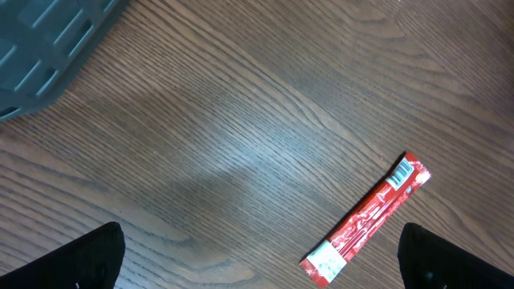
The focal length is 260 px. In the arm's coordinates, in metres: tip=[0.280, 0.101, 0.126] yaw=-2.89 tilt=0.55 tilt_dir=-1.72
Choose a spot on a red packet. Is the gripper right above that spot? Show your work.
Red packet: at (325, 261)
Going straight down, the gripper lands at: (221, 191)
Error right in the image ≈ 0.095 m
Error up in the image ≈ -0.065 m
Image right, in the arm's axes = (cos(yaw), sin(yaw)) = (cos(-2.89), sin(-2.89)) = (-0.969, -0.249)
Image up, in the arm's axes = (-sin(yaw), cos(yaw)) = (0.249, -0.969)
Move = error right × image right + error up × image up = 0.095 × (-0.969, -0.249) + (-0.065) × (0.249, -0.969) = (-0.108, 0.039) m
New position = tip + move = (0.280, 0.101) + (-0.108, 0.039) = (0.172, 0.140) m
Distance to move = √((-0.108)² + 0.039²) = 0.115 m
Lined up (within 0.02 m)? 0.115 ≥ 0.02, so no
